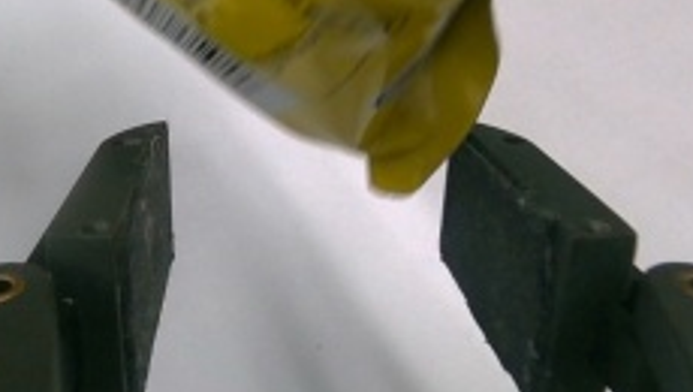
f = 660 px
**Question:** Compute the norm of the vector from the spot at pixel x=143, y=239 to the spot at pixel x=311, y=236. (in inches) Digits only.
**Answer:** 4

**Question:** Compute the norm of the vector from the spot at pixel x=19, y=25 to the spot at pixel x=76, y=200. (in inches) Digits only.
**Answer:** 9

**Question:** Compute the norm of the vector from the spot at pixel x=387, y=245 to the spot at pixel x=402, y=342. (in inches) Digits only.
**Answer:** 1

**Question:** distance from camera to the spot at pixel x=19, y=25 in inches? Digits only.
**Answer:** 10

